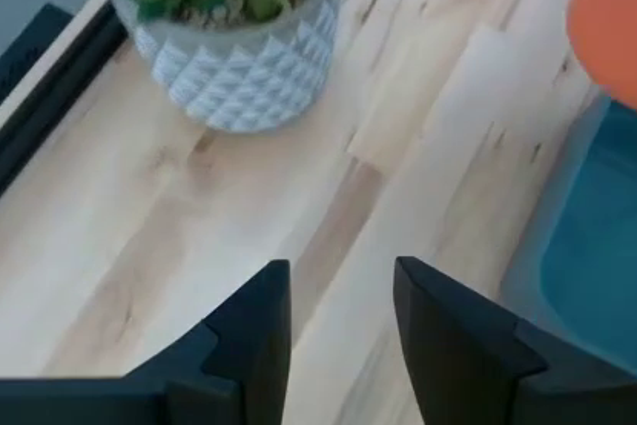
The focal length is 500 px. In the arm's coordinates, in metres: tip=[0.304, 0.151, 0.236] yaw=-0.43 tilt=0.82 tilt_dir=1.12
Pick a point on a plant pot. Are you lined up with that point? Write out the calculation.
Plant pot: pixel (241, 75)
Spot straight below the gripper: (306, 389)
Offset right in the image ≈ -0.039 m
Offset up in the image ≈ 0.150 m
Image right, in the arm's axes = (cos(yaw), sin(yaw)) = (cos(-0.43), sin(-0.43)) = (0.909, -0.417)
Image up, in the arm's axes = (-sin(yaw), cos(yaw)) = (0.417, 0.909)
Move = offset right × image right + offset up × image up = -0.039 × (0.909, -0.417) + 0.150 × (0.417, 0.909) = (0.027, 0.153) m
Target = tip + move = (0.304, 0.151) + (0.027, 0.153) = (0.331, 0.304) m
Distance to move = √(0.027² + 0.153²) = 0.155 m
Lined up (within 0.02 m)? 0.155 ≥ 0.02, so no
